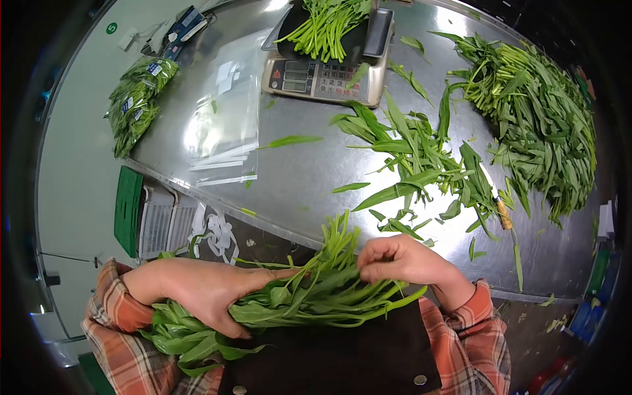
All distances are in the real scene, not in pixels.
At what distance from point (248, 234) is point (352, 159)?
1066 mm

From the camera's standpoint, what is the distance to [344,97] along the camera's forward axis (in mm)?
457

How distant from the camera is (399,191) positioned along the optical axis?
43.5 centimetres

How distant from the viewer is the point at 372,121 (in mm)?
461

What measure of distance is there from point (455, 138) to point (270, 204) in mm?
509

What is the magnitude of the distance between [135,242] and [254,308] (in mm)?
1433

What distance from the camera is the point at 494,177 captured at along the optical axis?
38.1 centimetres

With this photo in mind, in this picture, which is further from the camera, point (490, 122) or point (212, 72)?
point (212, 72)

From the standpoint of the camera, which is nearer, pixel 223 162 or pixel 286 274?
pixel 286 274

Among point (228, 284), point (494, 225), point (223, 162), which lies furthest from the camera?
point (223, 162)

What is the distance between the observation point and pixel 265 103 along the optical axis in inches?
21.43

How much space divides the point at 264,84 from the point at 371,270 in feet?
1.834

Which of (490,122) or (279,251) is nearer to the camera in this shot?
(490,122)

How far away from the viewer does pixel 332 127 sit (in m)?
0.489

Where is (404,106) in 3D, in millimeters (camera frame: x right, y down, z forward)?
(219, -236, 454)

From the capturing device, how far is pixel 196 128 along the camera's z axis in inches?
23.14

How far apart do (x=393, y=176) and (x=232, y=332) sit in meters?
0.425

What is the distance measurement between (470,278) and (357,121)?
1.619 feet

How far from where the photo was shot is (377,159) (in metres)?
0.456

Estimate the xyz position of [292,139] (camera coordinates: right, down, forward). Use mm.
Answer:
(-73, -152, 512)

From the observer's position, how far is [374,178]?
455mm

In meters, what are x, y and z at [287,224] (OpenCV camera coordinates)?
(-0.081, 0.066, 0.496)

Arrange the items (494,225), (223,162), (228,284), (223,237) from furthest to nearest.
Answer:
(223,237) > (223,162) > (494,225) > (228,284)
